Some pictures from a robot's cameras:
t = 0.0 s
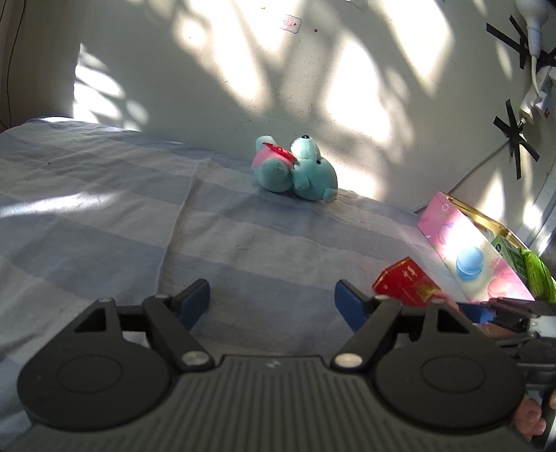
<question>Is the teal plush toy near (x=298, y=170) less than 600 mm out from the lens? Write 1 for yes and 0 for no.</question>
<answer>1</answer>
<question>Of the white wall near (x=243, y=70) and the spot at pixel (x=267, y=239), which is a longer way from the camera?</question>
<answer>white wall near (x=243, y=70)</answer>
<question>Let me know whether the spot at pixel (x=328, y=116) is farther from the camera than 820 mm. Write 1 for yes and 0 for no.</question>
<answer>0</answer>
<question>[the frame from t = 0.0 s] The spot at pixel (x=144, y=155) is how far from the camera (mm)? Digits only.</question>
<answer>289</answer>
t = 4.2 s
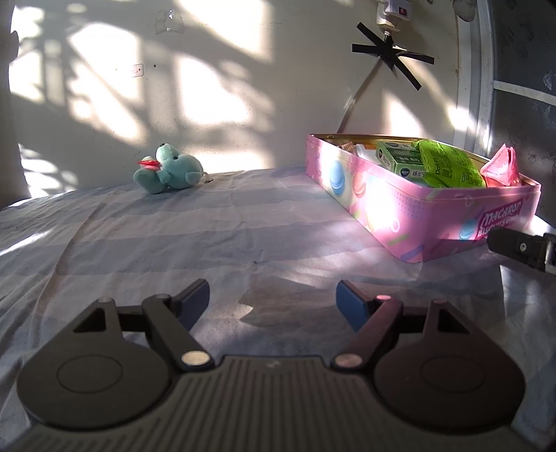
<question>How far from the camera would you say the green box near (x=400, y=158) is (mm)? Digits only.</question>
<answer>301</answer>
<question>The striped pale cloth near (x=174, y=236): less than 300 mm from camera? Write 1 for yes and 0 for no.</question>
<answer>1</answer>
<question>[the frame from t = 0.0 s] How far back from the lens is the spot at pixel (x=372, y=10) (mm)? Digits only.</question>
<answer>256</answer>
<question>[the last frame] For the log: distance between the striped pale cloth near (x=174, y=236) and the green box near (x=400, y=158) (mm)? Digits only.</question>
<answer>290</answer>
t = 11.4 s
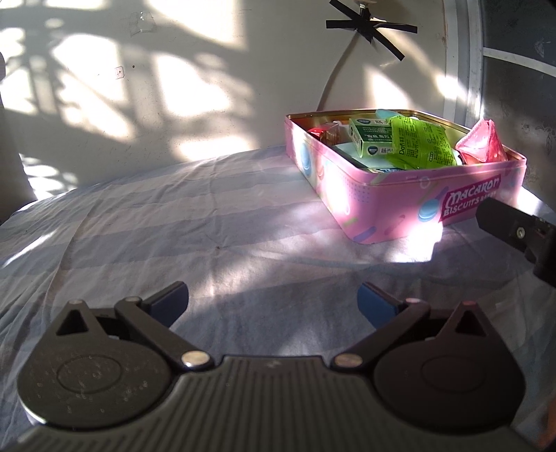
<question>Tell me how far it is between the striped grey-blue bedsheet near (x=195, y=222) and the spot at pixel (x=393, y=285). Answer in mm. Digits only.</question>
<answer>221</answer>
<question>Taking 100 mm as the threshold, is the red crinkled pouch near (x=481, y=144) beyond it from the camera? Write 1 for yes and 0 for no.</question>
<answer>1</answer>
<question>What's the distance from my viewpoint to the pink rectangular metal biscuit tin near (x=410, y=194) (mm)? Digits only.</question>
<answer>204</answer>
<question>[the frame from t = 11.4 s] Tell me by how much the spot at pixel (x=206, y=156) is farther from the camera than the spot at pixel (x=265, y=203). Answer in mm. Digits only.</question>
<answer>197</answer>
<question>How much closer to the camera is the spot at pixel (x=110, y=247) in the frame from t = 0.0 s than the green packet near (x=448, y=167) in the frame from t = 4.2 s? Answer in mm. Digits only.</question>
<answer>78</answer>
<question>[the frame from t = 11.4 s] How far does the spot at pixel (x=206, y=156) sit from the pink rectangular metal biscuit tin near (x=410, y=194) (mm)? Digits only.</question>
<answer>413</answer>
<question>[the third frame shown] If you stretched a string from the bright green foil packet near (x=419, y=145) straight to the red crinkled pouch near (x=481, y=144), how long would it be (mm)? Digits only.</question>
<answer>103</answer>
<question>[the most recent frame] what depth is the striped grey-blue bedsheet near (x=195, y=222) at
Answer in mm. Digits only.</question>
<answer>293</answer>
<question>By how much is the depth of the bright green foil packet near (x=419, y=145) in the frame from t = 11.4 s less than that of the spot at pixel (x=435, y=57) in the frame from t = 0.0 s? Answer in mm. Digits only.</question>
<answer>41</answer>
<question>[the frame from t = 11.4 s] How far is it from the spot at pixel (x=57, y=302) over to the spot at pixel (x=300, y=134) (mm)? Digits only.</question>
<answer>365</answer>
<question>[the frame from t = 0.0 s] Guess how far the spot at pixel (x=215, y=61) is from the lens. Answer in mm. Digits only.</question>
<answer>308</answer>
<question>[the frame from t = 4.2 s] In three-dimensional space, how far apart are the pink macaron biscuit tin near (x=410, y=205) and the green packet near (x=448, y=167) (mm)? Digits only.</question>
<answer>109</answer>
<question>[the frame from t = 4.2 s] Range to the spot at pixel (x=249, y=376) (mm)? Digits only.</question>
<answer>54</answer>
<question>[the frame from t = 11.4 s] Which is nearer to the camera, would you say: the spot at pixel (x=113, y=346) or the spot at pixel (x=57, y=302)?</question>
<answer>spot at pixel (x=113, y=346)</answer>
